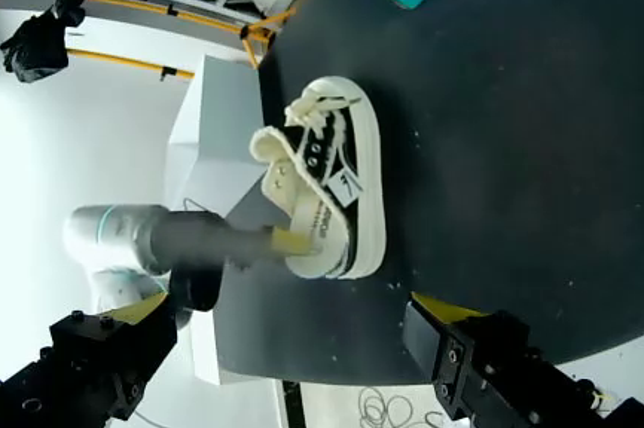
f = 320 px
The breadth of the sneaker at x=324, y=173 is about 136mm.
